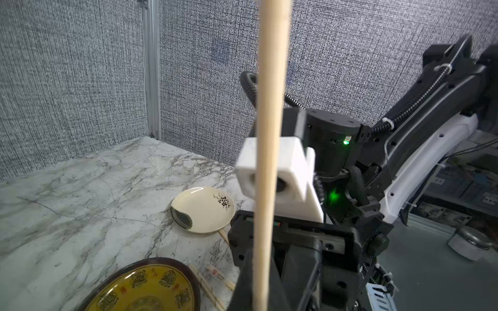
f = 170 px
Query: narrower than 7 centimetres, the white plate at column 205, row 205? Yes or no?
Result: no
Query: How far is the yellow plate at column 156, row 284 away from the white plate at column 205, row 205 (cm)? Leave out the unit.
Result: 18.4
